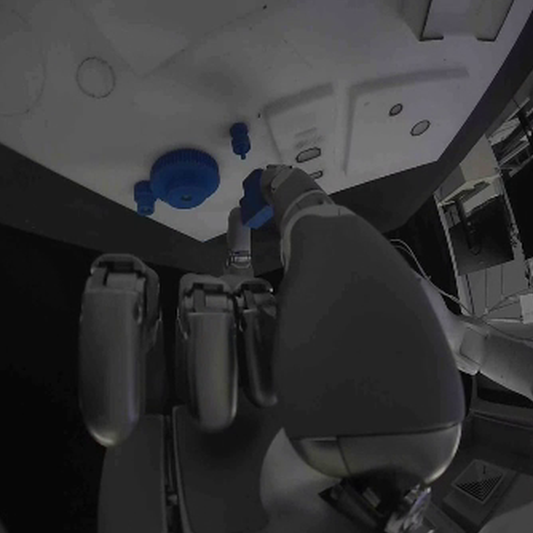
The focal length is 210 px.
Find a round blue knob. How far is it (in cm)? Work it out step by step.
Location: (179, 174)
Edge pixels: (185, 149), (185, 209)
Size in pixels = 209 - 149 = 60 px
Real size ~ 4.8 cm
Distance = focal length * real size / size in pixels = 210 * 4.8 / 60 = 16.8 cm
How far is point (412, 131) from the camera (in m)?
0.182
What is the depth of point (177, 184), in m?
0.160
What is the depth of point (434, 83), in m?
0.127
